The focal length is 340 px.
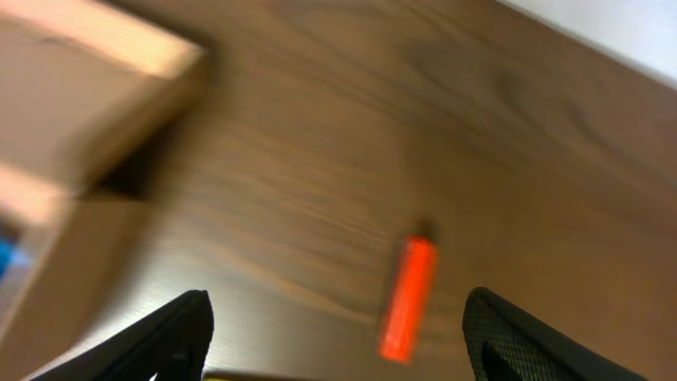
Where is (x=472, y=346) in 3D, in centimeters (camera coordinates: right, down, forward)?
(3.6, 4.2, 9.0)

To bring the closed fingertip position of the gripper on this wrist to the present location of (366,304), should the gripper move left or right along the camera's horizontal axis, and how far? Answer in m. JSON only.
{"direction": "right", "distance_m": 0.028}

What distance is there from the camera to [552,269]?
32.6 centimetres

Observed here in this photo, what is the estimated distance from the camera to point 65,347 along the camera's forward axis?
10.68 inches

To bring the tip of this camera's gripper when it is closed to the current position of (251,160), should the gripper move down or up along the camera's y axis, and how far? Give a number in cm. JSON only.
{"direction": "up", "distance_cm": 6.0}

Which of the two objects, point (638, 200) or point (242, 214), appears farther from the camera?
point (638, 200)

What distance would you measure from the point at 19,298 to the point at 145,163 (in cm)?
13.0

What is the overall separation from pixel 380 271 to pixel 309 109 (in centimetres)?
16.0

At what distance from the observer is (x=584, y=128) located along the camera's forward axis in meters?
0.34

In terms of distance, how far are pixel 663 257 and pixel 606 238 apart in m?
0.06

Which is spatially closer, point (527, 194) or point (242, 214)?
point (242, 214)

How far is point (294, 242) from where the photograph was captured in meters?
0.30

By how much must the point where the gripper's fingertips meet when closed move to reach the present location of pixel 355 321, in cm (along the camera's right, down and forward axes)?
(1.8, 8.2, 20.9)

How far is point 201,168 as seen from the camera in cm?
29.8

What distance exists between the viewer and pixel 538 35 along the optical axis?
0.34 m

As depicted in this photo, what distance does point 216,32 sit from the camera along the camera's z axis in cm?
30.7

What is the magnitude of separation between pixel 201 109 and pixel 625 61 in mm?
423

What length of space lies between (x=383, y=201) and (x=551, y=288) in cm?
18.3

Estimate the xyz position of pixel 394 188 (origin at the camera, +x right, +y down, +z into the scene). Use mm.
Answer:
(54, 0, 315)

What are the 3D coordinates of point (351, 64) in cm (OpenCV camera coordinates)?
(1.5, -11.6, 31.8)

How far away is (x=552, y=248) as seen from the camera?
1.075ft

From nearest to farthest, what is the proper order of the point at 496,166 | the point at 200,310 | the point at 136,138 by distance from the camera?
the point at 200,310
the point at 136,138
the point at 496,166

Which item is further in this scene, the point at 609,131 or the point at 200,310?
the point at 609,131

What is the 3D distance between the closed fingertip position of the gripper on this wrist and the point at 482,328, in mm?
38

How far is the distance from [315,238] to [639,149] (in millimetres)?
338

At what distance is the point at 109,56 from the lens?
0.932ft

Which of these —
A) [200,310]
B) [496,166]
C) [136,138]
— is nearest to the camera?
[200,310]
